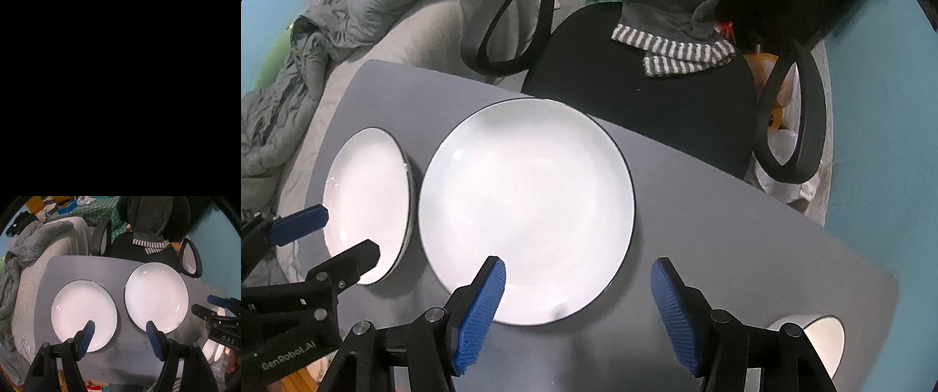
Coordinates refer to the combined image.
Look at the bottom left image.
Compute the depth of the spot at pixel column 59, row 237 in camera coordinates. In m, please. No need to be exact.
0.52 m.
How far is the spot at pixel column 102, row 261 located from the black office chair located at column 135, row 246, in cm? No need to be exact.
approx 37 cm
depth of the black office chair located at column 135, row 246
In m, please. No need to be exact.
The camera is 0.51 m from the black office chair located at column 135, row 246.
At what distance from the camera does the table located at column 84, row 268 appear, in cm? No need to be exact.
Somewhere near 24 cm.
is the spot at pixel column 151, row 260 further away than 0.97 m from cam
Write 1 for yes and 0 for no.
0
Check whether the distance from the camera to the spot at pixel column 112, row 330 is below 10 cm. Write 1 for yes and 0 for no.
0
